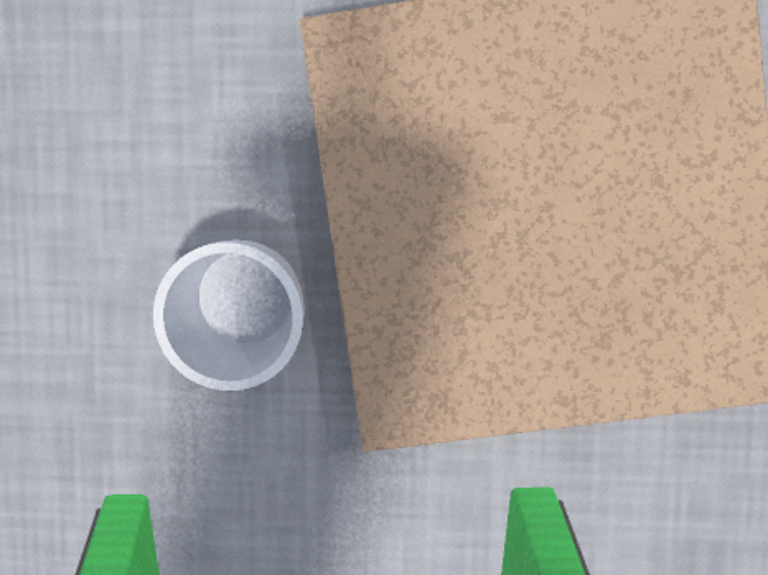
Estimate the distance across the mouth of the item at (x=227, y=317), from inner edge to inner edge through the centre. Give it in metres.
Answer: 0.055 m
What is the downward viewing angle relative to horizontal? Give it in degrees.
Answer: 81°
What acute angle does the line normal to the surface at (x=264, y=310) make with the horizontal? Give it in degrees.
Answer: 90°
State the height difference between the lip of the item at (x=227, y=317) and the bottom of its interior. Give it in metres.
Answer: 0.051 m
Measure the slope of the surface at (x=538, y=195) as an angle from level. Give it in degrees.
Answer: 0°
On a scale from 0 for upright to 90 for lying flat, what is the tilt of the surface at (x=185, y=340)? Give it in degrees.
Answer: 4°
